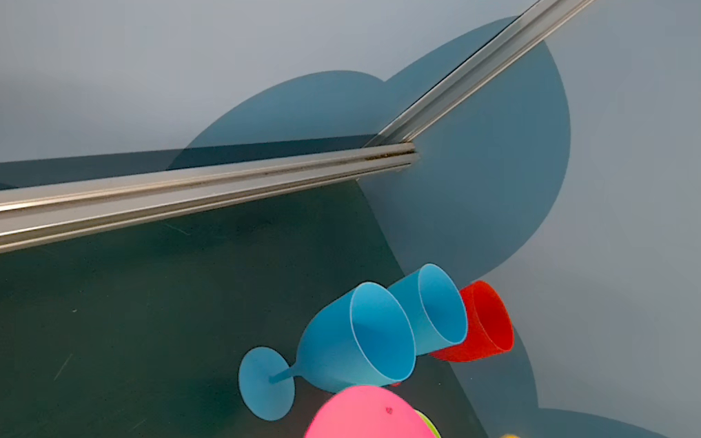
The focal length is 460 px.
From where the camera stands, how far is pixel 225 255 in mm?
506

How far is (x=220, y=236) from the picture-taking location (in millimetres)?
515

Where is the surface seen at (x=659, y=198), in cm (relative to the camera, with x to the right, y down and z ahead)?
(38.6, -1.9, 65.4)

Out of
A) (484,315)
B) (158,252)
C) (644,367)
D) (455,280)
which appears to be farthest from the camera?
(455,280)

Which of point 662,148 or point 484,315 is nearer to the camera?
point 484,315

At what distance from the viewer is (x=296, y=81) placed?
469 mm

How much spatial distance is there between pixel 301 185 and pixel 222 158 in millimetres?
99

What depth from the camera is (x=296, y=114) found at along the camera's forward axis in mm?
545

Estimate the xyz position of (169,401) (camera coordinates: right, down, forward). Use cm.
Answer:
(-16.1, 15.1, 38.4)

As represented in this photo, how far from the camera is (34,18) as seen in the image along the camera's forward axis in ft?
0.76

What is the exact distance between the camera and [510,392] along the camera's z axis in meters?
0.79

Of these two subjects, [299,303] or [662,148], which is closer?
[299,303]

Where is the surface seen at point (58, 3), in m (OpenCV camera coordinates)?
(-0.153, -0.104, 0.234)

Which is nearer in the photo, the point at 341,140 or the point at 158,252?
the point at 158,252

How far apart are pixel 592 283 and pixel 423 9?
0.45m

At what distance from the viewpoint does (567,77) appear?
0.68 m

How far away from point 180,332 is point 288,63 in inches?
10.00

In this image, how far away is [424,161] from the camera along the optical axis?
2.633ft

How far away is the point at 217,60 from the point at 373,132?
459mm

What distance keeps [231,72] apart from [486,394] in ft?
2.20

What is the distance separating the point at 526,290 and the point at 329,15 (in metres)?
0.53

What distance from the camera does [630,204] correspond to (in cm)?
67.1

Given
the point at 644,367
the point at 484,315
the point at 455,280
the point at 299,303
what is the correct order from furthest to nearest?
the point at 455,280
the point at 644,367
the point at 484,315
the point at 299,303
